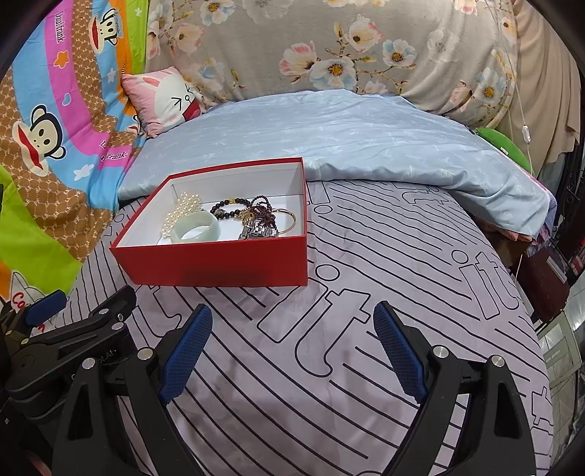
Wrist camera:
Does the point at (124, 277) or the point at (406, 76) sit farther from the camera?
Of the point at (124, 277) and the point at (406, 76), the one sitting further away is the point at (406, 76).
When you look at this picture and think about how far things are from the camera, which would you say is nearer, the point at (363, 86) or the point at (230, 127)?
Of the point at (363, 86) and the point at (230, 127), nearest the camera position is the point at (230, 127).
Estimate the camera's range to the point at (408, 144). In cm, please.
From where the picture was taken, the point at (408, 144) is about 45.0 centimetres away.
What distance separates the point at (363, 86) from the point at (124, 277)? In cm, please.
Taking depth into account, the point at (363, 86) and the point at (124, 277) are 117.8 centimetres apart.
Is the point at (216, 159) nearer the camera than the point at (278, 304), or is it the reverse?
Between the point at (216, 159) and the point at (278, 304), the lens is nearest to the point at (278, 304).
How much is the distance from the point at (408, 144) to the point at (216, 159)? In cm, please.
The Euclidean distance from the point at (408, 144) to the point at (216, 159) measures 43.6 centimetres.
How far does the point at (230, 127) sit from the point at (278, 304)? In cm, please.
The straight-line distance between the point at (278, 304) and the point at (230, 127) is 61.1 centimetres.
